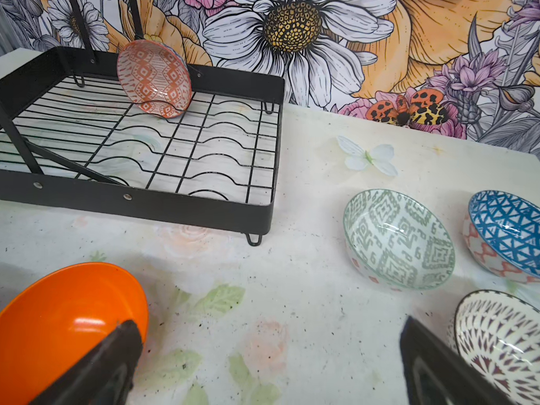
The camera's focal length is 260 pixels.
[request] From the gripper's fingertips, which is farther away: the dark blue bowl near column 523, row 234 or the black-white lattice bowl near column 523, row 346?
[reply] the dark blue bowl
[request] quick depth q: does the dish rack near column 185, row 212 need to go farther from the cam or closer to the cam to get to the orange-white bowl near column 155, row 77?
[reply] farther
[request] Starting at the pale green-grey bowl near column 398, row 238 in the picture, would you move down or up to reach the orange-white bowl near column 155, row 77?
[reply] up
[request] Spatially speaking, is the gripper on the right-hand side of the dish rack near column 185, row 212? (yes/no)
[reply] yes
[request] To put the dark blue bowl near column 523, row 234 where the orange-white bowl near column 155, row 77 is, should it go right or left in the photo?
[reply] left
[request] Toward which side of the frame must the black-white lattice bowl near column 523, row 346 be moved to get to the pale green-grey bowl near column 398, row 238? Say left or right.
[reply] left
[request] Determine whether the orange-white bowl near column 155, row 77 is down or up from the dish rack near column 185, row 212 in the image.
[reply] up
